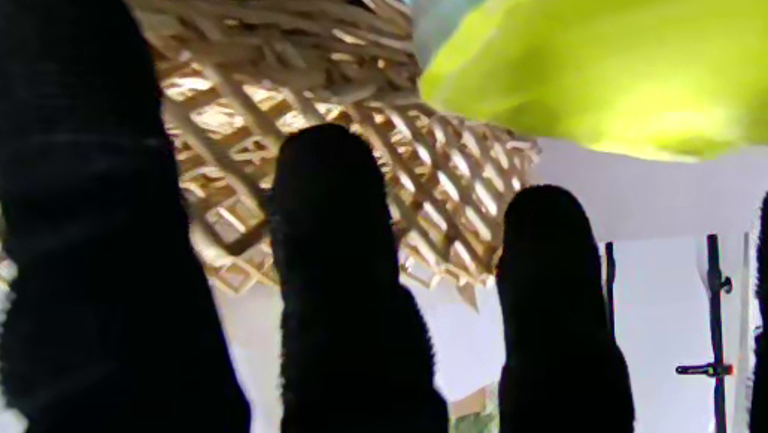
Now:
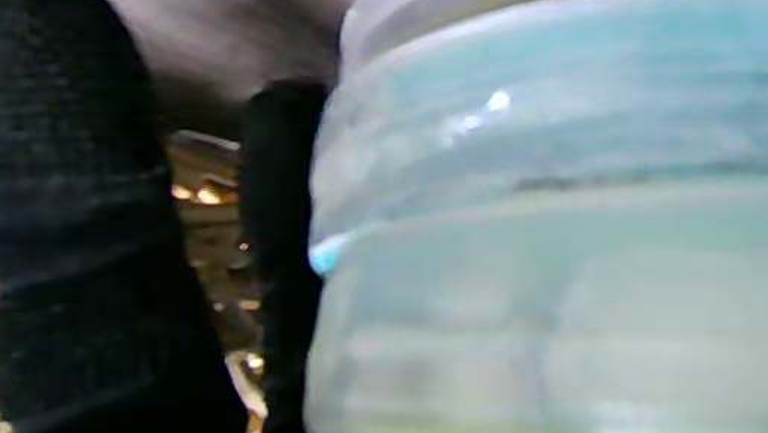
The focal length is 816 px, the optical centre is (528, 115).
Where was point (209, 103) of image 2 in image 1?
out of view
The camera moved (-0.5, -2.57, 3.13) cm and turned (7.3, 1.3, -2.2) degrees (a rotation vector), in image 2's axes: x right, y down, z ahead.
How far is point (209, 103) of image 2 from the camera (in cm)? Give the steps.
Match in image 1: out of view, so can't triangulate
Estimated depth ≈ 14.0 cm
